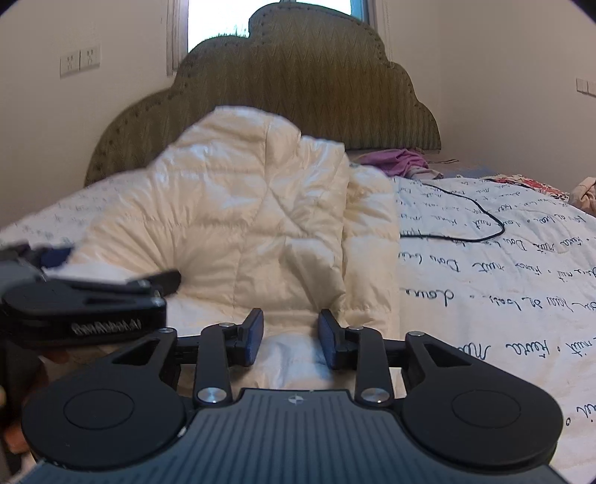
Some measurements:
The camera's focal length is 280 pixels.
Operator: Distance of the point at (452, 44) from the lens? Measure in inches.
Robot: 54 in.
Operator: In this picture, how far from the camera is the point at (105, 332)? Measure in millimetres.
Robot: 99 mm.
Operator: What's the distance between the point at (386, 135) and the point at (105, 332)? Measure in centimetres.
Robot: 166 cm.
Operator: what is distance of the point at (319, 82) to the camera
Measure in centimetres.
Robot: 113 cm.
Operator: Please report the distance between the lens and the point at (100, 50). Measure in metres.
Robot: 0.64 m.
